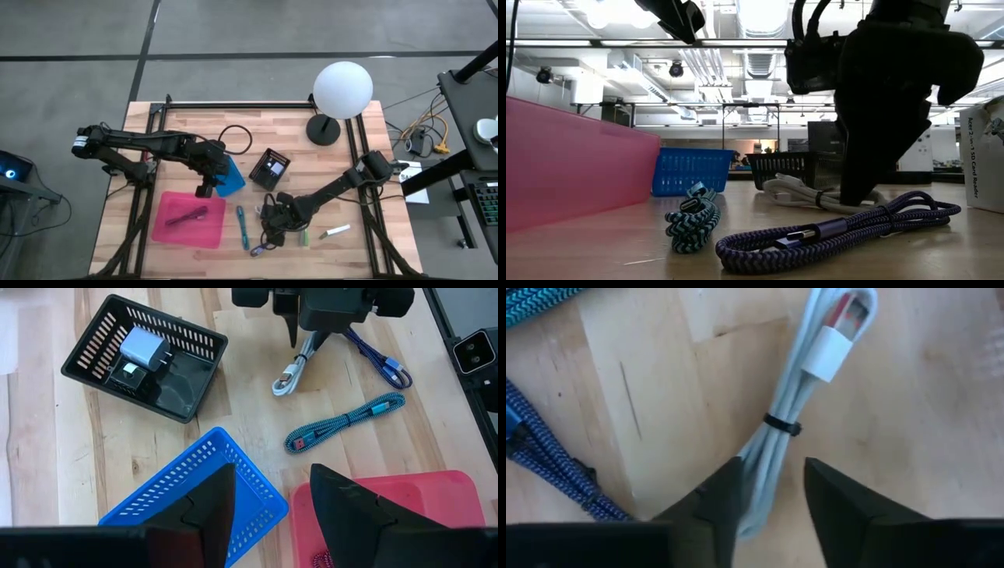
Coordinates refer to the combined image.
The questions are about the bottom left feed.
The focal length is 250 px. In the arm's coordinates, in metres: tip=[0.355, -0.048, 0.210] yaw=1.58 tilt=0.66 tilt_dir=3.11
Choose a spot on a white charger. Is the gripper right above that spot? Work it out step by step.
White charger: at (141, 348)
Going straight down, the gripper lands at: (255, 497)
Gap right in the image ≈ -0.139 m
Gap up in the image ≈ 0.175 m
Image right, in the arm's axes = (cos(yaw), sin(yaw)) = (cos(1.58), sin(1.58)) = (-0.009, 1.000)
Image up, in the arm's axes = (-sin(yaw), cos(yaw)) = (-1.000, -0.009)
Move = gap right × image right + gap up × image up = -0.139 × (-0.009, 1.000) + 0.175 × (-1.000, -0.009) = (-0.174, -0.141) m
Target = tip + move = (0.355, -0.048) + (-0.174, -0.141) = (0.181, -0.189) m
Distance to move = √((-0.174)² + (-0.141)²) = 0.224 m
Lined up (within 0.02 m)? 0.224 ≥ 0.02, so no
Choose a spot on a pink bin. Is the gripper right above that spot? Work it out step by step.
Pink bin: at (442, 496)
Going straight down, the gripper lands at: (255, 497)
Gap right in the image ≈ 0.219 m
Gap up in the image ≈ -0.001 m
Image right, in the arm's axes = (cos(yaw), sin(yaw)) = (cos(1.58), sin(1.58)) = (-0.009, 1.000)
Image up, in the arm's axes = (-sin(yaw), cos(yaw)) = (-1.000, -0.009)
Move = gap right × image right + gap up × image up = 0.219 × (-0.009, 1.000) + (-0.001) × (-1.000, -0.009) = (-0.001, 0.219) m
Target = tip + move = (0.355, -0.048) + (-0.001, 0.219) = (0.354, 0.171) m
Distance to move = √((-0.001)² + 0.219²) = 0.219 m
Lined up (within 0.02 m)? 0.219 ≥ 0.02, so no
